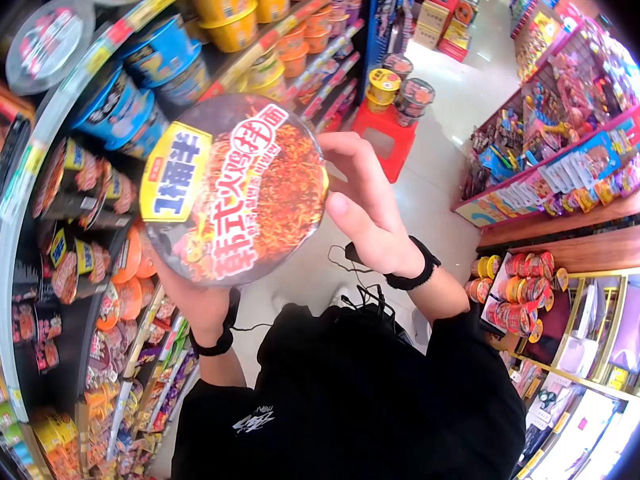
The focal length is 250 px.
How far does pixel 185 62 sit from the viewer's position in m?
0.30

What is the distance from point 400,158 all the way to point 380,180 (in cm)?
133.2

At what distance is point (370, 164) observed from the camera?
0.567 feet

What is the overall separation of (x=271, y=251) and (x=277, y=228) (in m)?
0.01

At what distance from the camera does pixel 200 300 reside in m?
0.21

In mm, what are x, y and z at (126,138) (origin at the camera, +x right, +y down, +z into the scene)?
(-323, -175, 291)

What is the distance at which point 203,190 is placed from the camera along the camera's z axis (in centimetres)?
16.3

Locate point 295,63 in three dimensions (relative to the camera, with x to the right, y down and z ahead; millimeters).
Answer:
(-74, -605, 682)

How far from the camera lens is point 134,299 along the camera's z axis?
51.0cm

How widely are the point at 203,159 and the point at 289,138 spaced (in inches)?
2.62

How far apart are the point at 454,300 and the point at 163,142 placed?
0.40m

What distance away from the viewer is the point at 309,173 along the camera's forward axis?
160 mm

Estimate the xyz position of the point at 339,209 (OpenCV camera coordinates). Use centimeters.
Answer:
(1.2, -2.0, 15.7)

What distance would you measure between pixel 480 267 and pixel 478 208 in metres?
0.36

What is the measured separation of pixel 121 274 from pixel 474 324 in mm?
682

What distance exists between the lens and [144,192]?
16.0cm

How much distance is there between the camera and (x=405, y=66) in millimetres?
825

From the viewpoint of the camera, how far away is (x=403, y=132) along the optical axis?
1.09 meters
